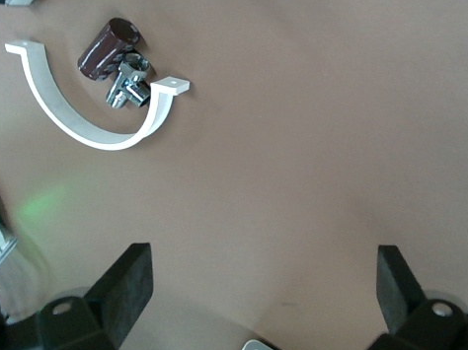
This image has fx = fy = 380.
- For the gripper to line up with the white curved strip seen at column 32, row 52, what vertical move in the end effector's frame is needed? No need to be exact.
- A correction of 11 cm up.
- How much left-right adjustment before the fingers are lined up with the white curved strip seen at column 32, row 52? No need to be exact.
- Should be 25 cm to the left.
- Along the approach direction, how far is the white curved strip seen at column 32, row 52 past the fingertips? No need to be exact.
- Close to 22 cm.
